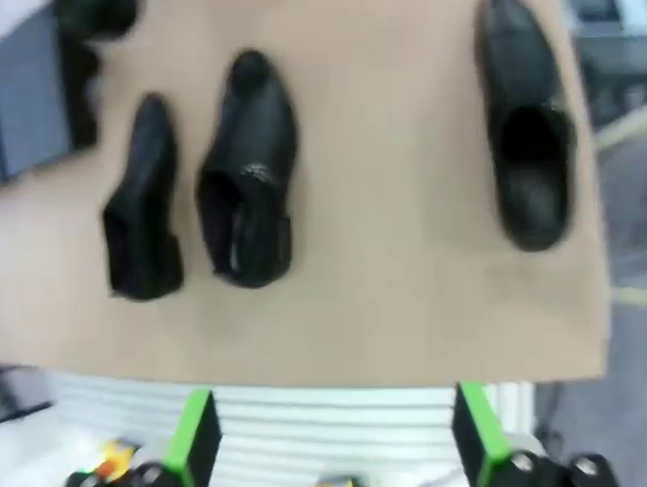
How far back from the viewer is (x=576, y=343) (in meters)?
0.393

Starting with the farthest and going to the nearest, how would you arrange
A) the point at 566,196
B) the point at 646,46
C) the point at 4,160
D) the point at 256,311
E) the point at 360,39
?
the point at 646,46, the point at 4,160, the point at 256,311, the point at 360,39, the point at 566,196

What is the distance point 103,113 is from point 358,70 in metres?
0.413

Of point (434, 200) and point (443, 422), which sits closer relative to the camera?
point (434, 200)

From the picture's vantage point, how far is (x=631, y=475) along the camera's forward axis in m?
1.059

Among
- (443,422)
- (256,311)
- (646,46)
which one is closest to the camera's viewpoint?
(256,311)

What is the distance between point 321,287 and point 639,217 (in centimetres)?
114.1

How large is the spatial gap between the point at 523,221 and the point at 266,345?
0.330 m

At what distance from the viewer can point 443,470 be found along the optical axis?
0.575 meters

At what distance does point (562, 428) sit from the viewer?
116.7 cm

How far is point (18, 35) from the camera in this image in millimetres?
541

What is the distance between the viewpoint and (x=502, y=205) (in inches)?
14.19

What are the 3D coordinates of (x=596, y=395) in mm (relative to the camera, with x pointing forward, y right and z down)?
(1128, 854, 463)

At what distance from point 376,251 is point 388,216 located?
1.56 inches

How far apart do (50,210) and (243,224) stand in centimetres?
47.4

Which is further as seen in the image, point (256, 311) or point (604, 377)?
point (604, 377)

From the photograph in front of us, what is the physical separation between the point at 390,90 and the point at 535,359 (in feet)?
1.065

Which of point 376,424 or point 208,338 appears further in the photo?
point 376,424

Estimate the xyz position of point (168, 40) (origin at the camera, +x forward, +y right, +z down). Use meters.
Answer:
(0.563, -0.223, -0.294)

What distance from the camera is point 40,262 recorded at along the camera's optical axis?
69.4 cm

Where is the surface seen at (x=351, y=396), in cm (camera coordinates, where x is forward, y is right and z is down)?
(62.8, 4.1, 22.8)

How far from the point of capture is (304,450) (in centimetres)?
66.1

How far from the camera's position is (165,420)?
77.2 cm
